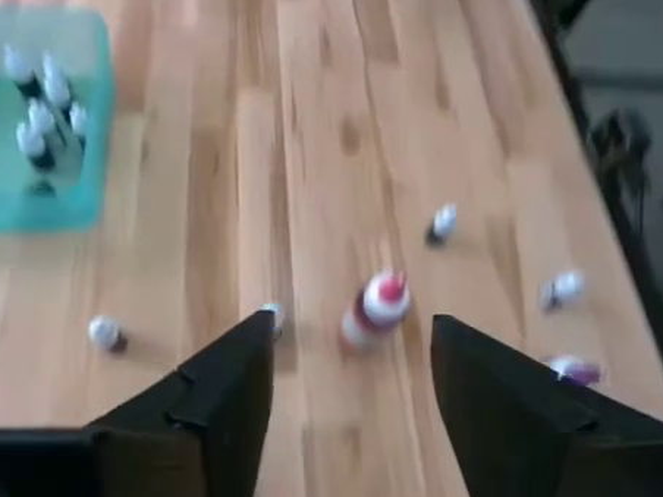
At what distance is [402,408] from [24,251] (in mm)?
324

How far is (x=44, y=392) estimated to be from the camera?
331mm

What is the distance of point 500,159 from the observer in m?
0.482

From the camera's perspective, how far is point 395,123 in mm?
482

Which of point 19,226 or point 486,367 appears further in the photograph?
point 19,226

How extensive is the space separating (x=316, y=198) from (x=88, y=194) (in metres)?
0.194

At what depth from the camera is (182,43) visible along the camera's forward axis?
489mm

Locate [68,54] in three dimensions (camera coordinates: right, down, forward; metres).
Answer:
(-0.245, -0.180, 0.433)

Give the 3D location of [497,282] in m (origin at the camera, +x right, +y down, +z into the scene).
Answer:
(0.147, 0.030, 0.423)

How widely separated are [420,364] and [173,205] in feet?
0.807

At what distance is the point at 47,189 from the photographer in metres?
0.396

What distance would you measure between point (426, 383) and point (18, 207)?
0.344 metres

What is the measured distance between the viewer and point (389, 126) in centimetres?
47.9

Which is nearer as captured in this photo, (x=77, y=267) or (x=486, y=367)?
(x=486, y=367)

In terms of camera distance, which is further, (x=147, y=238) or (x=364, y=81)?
(x=364, y=81)

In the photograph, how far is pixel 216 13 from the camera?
51.6 centimetres

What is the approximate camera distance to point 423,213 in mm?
441

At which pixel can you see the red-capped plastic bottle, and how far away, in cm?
(376, 310), 30.1 cm
